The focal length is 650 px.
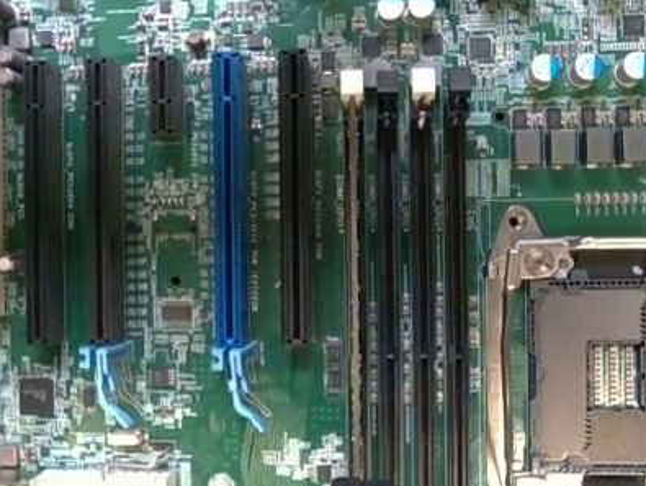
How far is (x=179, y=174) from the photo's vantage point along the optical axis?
0.208 meters

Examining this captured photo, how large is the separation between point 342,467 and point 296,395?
0.027 m

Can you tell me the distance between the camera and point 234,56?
199mm

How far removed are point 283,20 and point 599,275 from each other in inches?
4.99

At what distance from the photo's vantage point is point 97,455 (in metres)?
0.207

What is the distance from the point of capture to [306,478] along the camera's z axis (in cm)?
20.2

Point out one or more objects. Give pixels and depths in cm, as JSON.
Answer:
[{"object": "silver processor socket", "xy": [615, 372], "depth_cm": 19.6}]

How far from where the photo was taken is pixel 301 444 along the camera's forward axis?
202mm

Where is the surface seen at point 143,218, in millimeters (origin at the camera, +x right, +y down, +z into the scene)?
(-58, -8, 208)

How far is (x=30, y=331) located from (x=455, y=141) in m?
0.145

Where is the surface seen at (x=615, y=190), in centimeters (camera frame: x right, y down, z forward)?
(8.9, -1.6, 19.8)

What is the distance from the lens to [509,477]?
19.5cm

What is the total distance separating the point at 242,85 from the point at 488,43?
0.254 feet

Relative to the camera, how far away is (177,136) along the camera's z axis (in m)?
0.203

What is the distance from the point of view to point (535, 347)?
0.646 feet
